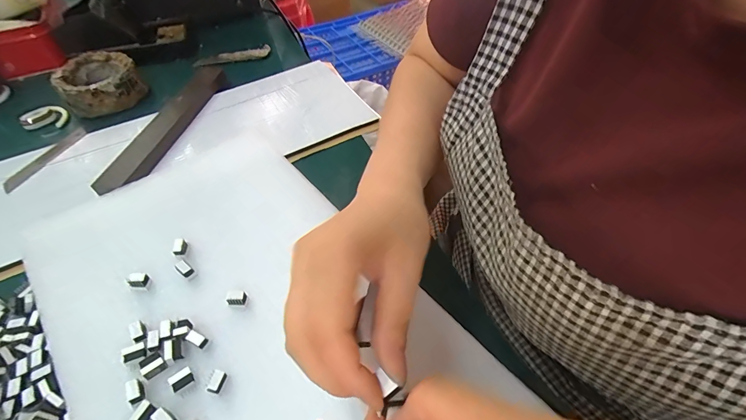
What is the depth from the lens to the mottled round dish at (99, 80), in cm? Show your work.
Opposite edges: (64, 102), (134, 62)
Real span across the line of sight ~ 9.8 cm
Apparent span = sqrt((134 - 64)**2 + (102 - 62)**2) = 81 px
Focal length ~ 370 px
Depth = focal length * real span / apparent span = 370 * 9.8 / 81 = 44.8 cm
